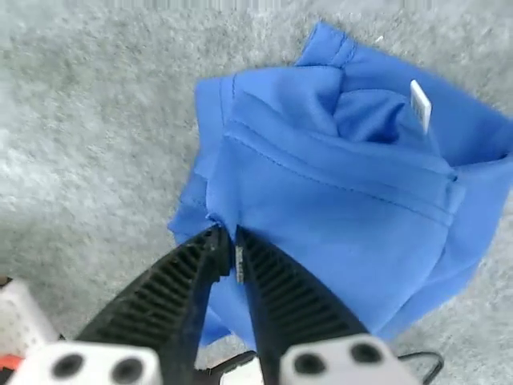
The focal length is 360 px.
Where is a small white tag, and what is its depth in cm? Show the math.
Position in the image: (421, 104)
Edge pixels: (411, 83), (429, 121)
Span in pixels = √((429 − 411)² + (121 − 83)²) = 42 px
Actual span ≈ 1.9 cm
Distance from the camera = focal length × actual span / span in pixels = 360 × 1.9 / 42 = 16.3 cm
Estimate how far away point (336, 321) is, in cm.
9.0
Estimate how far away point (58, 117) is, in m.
0.185
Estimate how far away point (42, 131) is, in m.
0.189
